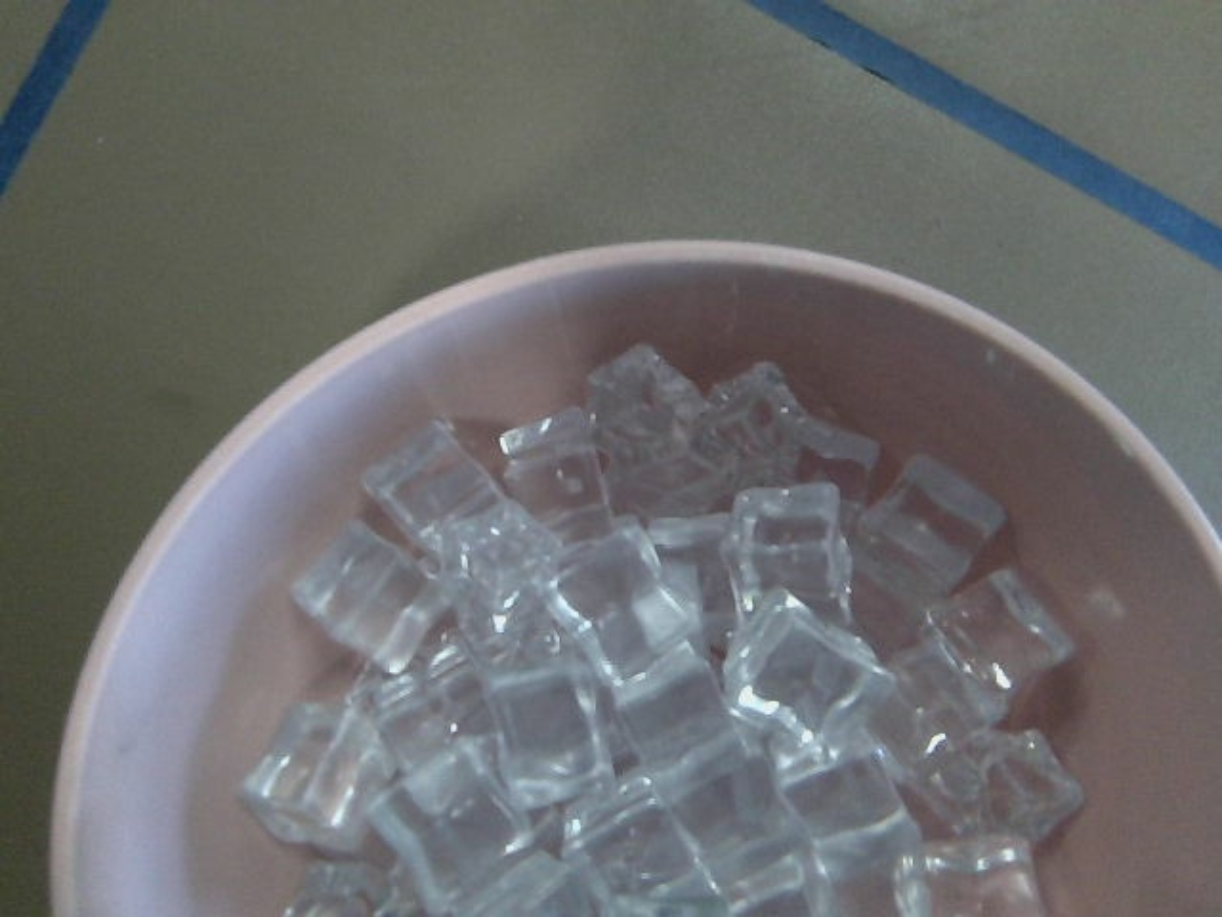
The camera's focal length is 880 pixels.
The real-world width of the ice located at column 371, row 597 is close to 2.8 cm.
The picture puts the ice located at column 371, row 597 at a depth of 19.0 cm.
